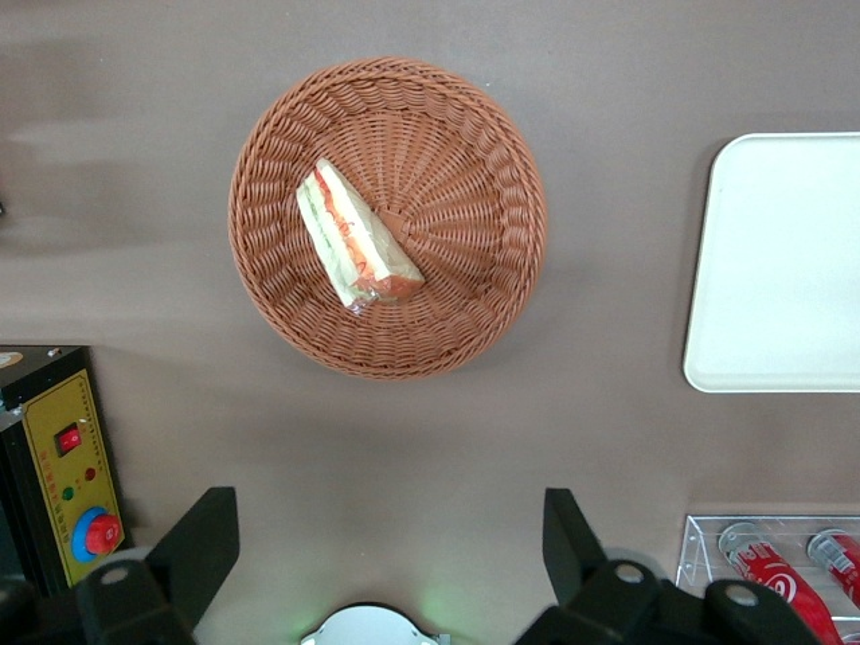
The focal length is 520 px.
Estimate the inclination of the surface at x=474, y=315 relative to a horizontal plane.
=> 38°
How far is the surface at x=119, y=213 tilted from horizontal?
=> 0°
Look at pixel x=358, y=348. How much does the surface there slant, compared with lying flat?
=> 51°
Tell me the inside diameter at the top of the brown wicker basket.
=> 27.3 centimetres
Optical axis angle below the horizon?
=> 73°
